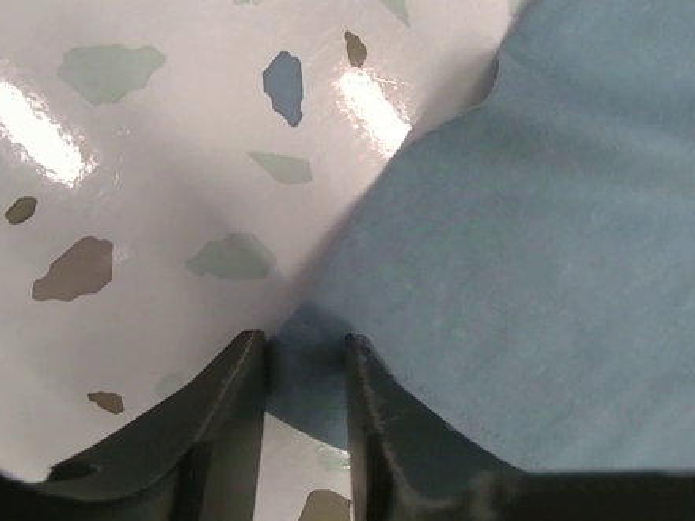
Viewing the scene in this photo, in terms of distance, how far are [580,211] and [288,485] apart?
0.342 feet

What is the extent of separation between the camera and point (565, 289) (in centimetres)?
16.4

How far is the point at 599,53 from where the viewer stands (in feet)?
0.49

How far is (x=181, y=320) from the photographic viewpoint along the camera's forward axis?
0.479 feet

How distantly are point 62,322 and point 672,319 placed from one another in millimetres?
160

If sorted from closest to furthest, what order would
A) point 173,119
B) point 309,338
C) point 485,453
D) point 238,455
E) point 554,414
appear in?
point 485,453 < point 238,455 < point 173,119 < point 309,338 < point 554,414

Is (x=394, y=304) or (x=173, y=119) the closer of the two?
(x=173, y=119)

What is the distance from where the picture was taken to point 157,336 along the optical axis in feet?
0.48

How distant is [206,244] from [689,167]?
0.13 meters

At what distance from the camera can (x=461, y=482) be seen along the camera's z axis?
0.07 metres

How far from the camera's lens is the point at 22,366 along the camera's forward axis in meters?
0.14

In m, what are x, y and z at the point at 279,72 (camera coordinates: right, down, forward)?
(-0.015, -0.042, 0.135)

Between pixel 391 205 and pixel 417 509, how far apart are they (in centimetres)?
10.9

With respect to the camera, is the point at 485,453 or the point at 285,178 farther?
the point at 285,178

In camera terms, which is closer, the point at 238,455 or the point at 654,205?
the point at 238,455

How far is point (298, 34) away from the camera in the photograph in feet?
0.44

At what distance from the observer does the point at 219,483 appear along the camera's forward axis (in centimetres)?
9.1

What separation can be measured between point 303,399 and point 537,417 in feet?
0.22

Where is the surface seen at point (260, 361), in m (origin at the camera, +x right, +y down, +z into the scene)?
(-0.020, 0.023, 0.141)

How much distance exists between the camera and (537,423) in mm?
174

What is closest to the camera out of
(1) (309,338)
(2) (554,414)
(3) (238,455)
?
(3) (238,455)

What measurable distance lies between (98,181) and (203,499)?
0.08m

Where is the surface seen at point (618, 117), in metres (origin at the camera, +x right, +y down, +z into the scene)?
(0.068, -0.036, 0.154)
